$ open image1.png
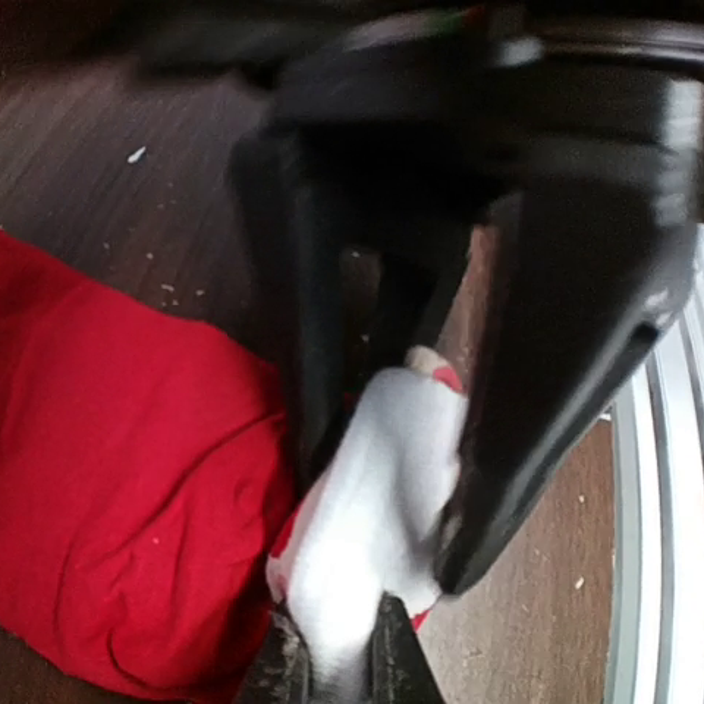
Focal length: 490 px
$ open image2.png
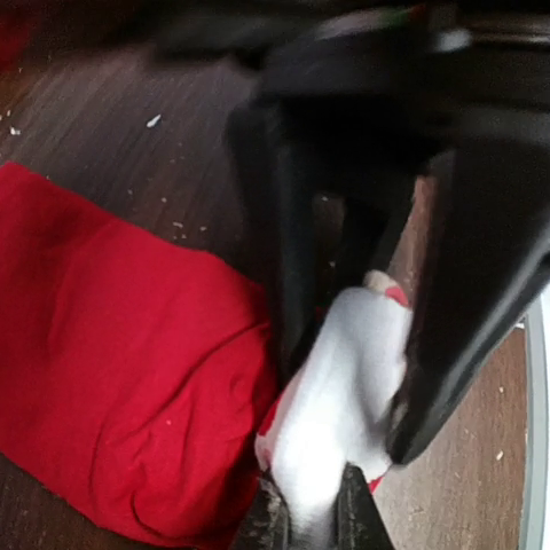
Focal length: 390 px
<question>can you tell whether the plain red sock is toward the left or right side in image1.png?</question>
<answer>left</answer>
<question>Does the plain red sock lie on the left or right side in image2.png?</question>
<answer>left</answer>
